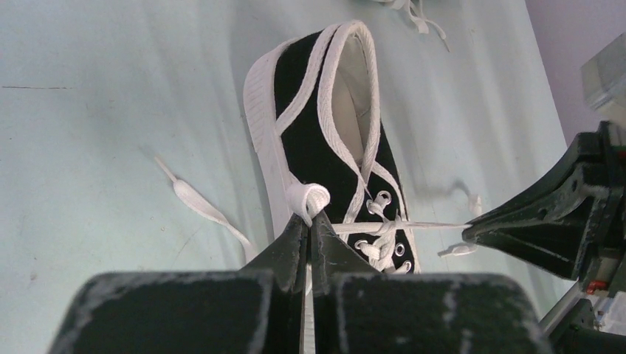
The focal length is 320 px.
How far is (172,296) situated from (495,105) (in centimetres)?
50.1

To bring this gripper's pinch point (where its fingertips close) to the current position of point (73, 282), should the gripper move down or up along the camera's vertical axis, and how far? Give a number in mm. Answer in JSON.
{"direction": "down", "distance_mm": 33}

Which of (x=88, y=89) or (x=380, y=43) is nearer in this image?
(x=88, y=89)

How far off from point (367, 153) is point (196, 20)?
14.7 centimetres

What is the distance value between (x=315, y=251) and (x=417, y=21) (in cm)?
34.3

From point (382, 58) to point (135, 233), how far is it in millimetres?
268

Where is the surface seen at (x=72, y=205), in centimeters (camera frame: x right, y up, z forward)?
(-12.2, -1.4, 15.8)

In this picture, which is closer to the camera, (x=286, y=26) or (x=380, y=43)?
(x=286, y=26)

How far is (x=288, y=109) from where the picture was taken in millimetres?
178

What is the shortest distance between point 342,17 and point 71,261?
0.279m

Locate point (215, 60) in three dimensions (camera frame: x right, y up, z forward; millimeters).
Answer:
(-68, 81, 217)

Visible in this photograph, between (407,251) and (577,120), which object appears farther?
(577,120)

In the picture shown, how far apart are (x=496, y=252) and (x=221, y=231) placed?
32.8cm

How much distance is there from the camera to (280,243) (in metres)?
0.100

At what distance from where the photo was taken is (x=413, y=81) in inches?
13.48

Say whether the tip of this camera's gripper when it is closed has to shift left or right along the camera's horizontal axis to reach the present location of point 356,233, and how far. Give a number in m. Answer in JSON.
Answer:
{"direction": "right", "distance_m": 0.025}

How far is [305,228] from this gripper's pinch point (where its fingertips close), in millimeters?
32

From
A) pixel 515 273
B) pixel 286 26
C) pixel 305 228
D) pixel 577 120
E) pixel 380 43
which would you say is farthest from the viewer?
pixel 577 120

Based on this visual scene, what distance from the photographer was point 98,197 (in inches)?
6.51

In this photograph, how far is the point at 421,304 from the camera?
0.032 meters

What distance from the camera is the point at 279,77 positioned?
0.607ft

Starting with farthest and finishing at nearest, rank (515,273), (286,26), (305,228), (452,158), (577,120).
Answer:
1. (577,120)
2. (515,273)
3. (452,158)
4. (286,26)
5. (305,228)

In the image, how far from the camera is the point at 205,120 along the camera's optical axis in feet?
0.674

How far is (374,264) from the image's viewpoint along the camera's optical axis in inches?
7.62

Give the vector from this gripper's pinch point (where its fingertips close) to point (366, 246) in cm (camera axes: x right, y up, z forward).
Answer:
(3.2, -2.2, 3.3)

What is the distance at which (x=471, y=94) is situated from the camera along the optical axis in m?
0.408

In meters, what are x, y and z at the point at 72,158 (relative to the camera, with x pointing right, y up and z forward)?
(-0.125, 0.010, 0.162)
